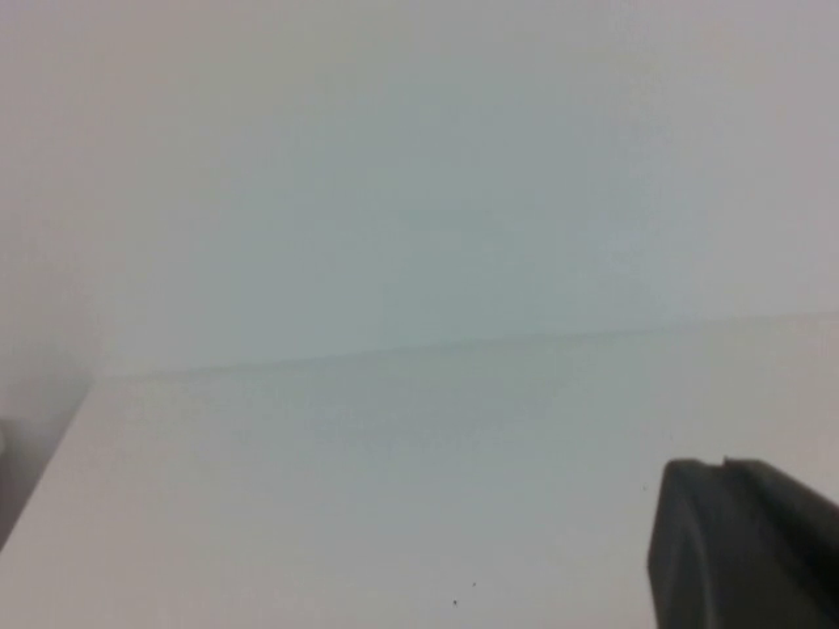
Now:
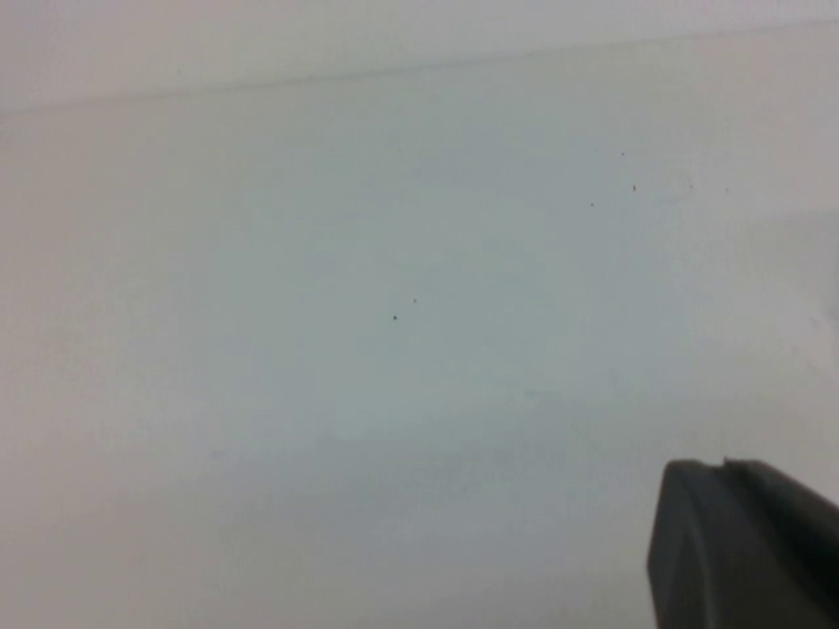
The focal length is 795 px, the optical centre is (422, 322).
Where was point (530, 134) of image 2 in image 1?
[602, 422]
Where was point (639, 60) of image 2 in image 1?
[703, 353]
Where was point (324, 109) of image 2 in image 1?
[409, 390]
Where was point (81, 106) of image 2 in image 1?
[193, 382]
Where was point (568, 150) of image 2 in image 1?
[640, 440]
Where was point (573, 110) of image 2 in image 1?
[643, 400]
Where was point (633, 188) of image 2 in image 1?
hidden
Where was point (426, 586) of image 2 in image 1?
out of view
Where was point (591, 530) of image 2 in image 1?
out of view
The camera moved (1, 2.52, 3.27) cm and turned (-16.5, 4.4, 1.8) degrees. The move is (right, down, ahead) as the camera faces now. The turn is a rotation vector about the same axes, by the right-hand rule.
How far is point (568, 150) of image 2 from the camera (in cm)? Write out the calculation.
Same point in image 1: (640, 440)
Lens distortion: small
Corrected for the turn = (640, 440) rotated by (16.5, -4.4, -1.8) degrees = (575, 203)
Shift in y = 203 - 150 = 53 px
Pixels from centre = 203 - 322 = -119 px
Depth = (focal length * move down - pixels from centre * move ahead) / shift = (795 * 2.52 - (-119) * 3.27) / 53 = (2003.4 - (-389.13)) / 53 = 2392.53 / 53 = 45.1 cm
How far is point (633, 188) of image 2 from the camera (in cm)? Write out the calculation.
Same point in image 1: hidden, so can't triangulate
Estimated depth ~ 42.1 cm
